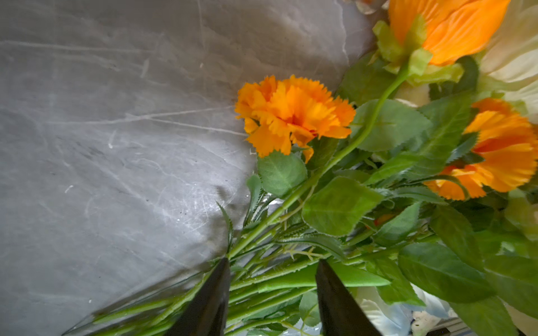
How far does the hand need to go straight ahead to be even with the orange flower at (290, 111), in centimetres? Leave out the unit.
4
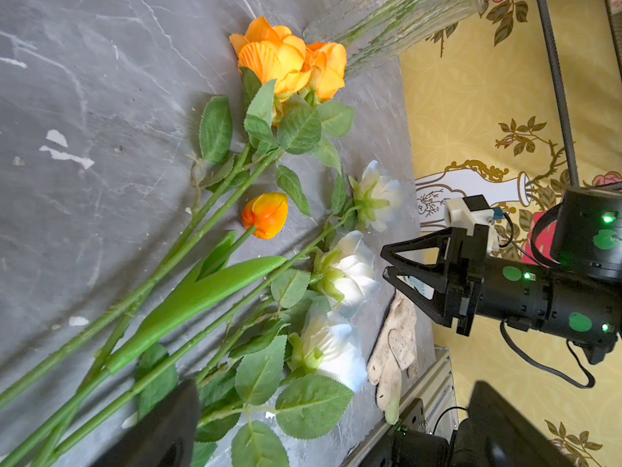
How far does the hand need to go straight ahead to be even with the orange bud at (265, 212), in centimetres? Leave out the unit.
17
